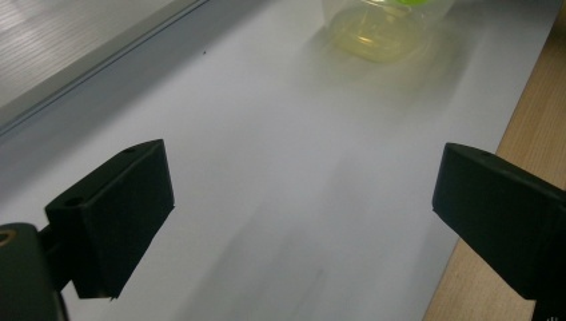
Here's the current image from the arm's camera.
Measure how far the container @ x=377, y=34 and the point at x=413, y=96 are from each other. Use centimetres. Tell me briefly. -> The distance of the container @ x=377, y=34 from the point at x=413, y=96 is about 6.6 centimeters.
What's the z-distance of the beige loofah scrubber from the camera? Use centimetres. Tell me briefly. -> I can't tell, because I don't see any beige loofah scrubber.
